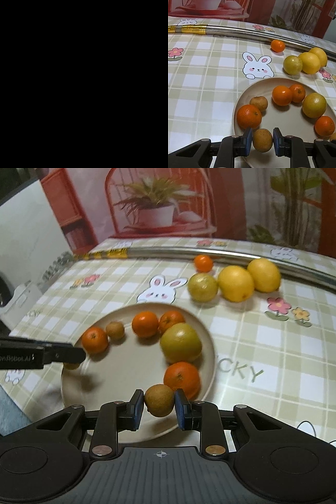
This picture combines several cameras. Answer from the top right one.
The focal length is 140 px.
the yellow-green citrus located at column 314, row 105 → the small brown fruit located at column 258, row 103 length: 98 millimetres
the small tangerine located at column 277, row 46 physical width: 41 millimetres
